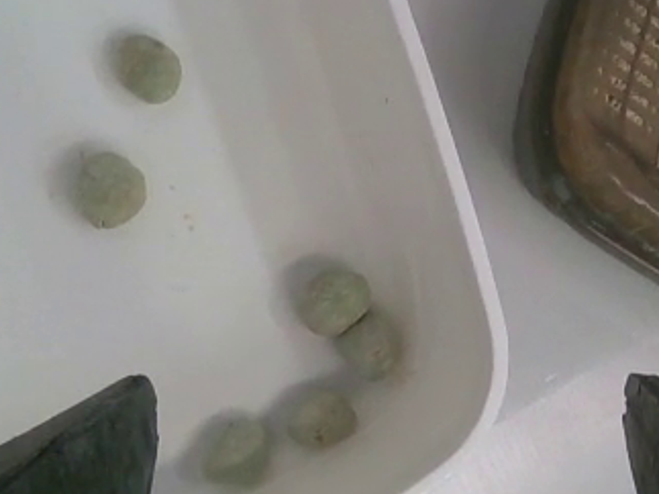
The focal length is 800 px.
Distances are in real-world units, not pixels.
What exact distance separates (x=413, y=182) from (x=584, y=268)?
137 millimetres

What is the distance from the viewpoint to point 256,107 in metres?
0.40

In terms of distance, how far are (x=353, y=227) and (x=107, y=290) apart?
12.4cm

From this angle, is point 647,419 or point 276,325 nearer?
point 647,419

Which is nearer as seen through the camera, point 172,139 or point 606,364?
point 172,139

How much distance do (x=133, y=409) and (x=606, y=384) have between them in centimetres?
37.5

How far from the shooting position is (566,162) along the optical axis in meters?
0.38

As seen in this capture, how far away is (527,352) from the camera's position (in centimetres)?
44.0

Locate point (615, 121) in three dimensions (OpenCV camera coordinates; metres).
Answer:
(0.137, -0.060, 0.373)

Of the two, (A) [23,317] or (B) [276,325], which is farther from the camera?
(B) [276,325]

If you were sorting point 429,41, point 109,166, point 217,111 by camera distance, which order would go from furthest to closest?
point 429,41 > point 217,111 > point 109,166

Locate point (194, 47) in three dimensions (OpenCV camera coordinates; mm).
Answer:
(-64, -95, 396)

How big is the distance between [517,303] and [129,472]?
33.5 centimetres

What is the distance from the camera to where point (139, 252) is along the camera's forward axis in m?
0.39

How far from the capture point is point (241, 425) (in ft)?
1.27

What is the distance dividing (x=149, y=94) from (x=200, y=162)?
0.04m

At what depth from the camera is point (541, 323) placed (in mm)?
443

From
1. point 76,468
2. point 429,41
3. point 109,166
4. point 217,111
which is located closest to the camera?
point 76,468

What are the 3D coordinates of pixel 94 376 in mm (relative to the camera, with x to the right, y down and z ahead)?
(-109, 61, 377)

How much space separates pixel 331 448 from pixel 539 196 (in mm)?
164

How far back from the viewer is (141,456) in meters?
0.14

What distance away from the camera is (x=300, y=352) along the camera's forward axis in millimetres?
402

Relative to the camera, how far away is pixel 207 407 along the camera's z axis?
1.277 feet
